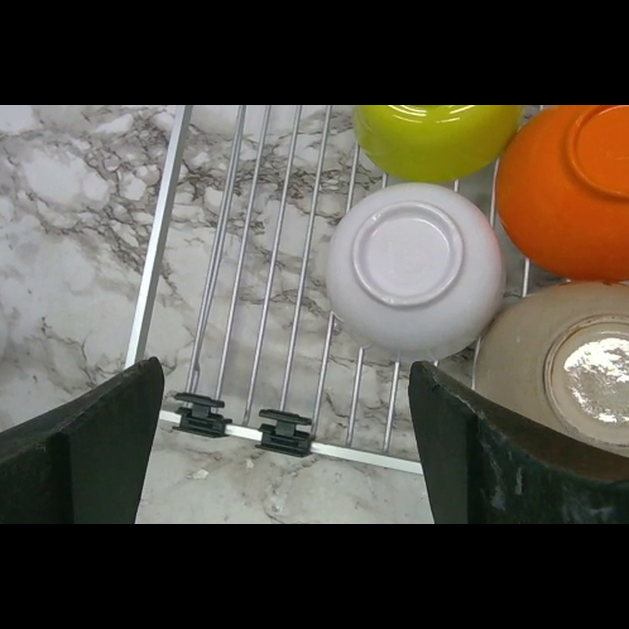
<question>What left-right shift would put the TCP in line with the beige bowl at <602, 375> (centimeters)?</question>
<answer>right: 14.2 centimeters</answer>
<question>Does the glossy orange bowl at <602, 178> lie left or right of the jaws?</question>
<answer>right</answer>
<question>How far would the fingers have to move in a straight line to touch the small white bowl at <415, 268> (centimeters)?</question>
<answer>14.2 centimeters</answer>
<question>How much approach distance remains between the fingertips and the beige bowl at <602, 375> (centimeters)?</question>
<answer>3.9 centimeters</answer>
